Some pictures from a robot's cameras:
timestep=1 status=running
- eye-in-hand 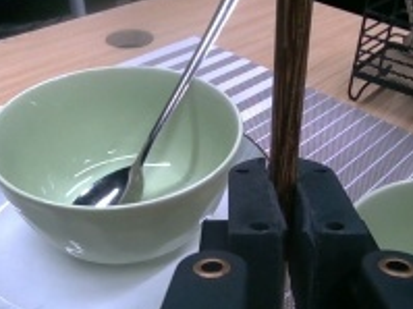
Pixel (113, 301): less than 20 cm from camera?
Nope.
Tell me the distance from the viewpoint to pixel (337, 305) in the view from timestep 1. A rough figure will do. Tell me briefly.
8 cm.
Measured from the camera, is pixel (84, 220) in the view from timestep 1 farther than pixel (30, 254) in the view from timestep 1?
Nope.
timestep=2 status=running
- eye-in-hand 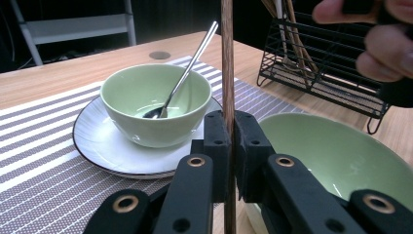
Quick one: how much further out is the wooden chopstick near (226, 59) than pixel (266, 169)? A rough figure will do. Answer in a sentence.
The wooden chopstick near (226, 59) is 4 cm farther back.
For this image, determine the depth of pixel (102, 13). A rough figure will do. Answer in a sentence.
The camera is 172 cm from pixel (102, 13).
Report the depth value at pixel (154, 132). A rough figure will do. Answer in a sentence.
I'd say 25 cm.
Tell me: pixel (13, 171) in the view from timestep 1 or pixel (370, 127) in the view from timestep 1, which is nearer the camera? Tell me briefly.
Looks like pixel (13, 171) in the view from timestep 1.
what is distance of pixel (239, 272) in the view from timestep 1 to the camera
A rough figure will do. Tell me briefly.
Roughly 7 cm from the viewpoint.
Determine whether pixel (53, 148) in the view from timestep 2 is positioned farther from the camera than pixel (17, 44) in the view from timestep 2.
Nope.
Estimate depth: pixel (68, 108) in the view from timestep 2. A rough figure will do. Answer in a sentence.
Its depth is about 30 cm.
